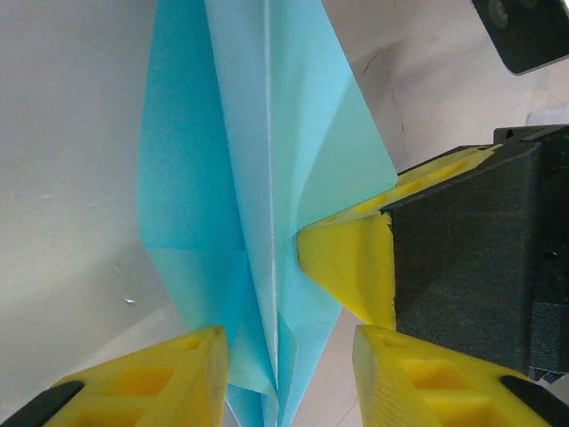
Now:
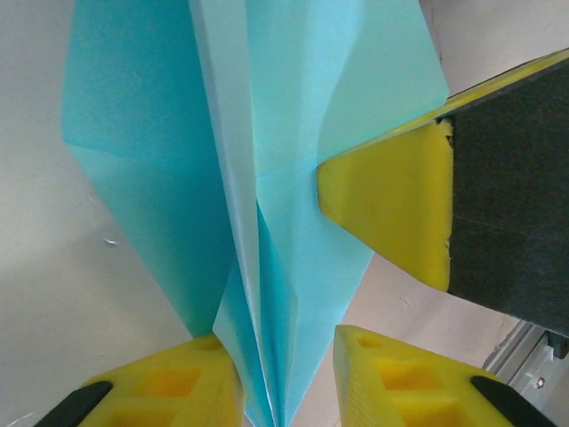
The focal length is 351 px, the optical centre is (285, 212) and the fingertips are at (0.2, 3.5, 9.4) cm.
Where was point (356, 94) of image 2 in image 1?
[326, 175]
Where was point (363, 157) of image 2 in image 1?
[329, 232]
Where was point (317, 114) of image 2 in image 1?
[295, 194]
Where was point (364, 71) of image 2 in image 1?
[332, 157]
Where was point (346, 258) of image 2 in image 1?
[322, 305]
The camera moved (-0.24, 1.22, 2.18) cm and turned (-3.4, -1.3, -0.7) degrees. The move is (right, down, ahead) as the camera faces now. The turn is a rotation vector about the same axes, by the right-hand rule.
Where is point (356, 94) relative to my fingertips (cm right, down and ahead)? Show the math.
In image 1: (326, 175)
Lens distortion: small
With the camera's turn undone = (326, 175) rotated by (3.4, 1.3, 0.7) degrees = (335, 154)
Parallax in y = 154 - 94 = 60 px
Pixels from centre = 154 - 212 = -58 px
Depth = (focal length * move down - pixels from centre * move ahead) / parallax = (351 * 1.22 - (-58) * 2.18) / 60 = (428.22 - (-126.44)) / 60 = 554.66 / 60 = 9.2 cm
Right of the camera = (x - centre x) * depth / focal length = (356 - 285) * 9.2 / 351 = 1.9 cm
Down from the camera = (y - centre y) * depth / focal length = (94 - 212) * 9.2 / 351 = -3.1 cm
Offset = (right, down, depth) - fingertips = (1.9, -3.1, 9.2) - (0.2, 3.5, 9.4) = (1.7, -6.6, -0.2) cm
Between the fingers? no
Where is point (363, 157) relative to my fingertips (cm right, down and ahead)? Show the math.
In image 1: (329, 232)
Lens distortion: small
With the camera's turn undone = (329, 232) rotated by (3.4, 1.3, 0.7) degrees = (337, 212)
Parallax in y = 212 - 157 = 55 px
Pixels from centre = 212 - 212 = 0 px
Depth = (focal length * move down - pixels from centre * move ahead) / parallax = (351 * 1.22 - 0 * 2.18) / 55 = (428.22 - 0) / 55 = 428.22 / 55 = 7.8 cm
Right of the camera = (x - centre x) * depth / focal length = (363 - 285) * 7.8 / 351 = 1.7 cm
Down from the camera = (y - centre y) * depth / focal length = (157 - 212) * 7.8 / 351 = -1.2 cm
Offset = (right, down, depth) - fingertips = (1.7, -1.2, 7.8) - (0.2, 3.5, 9.4) = (1.5, -4.7, -1.6) cm
Between the fingers? no
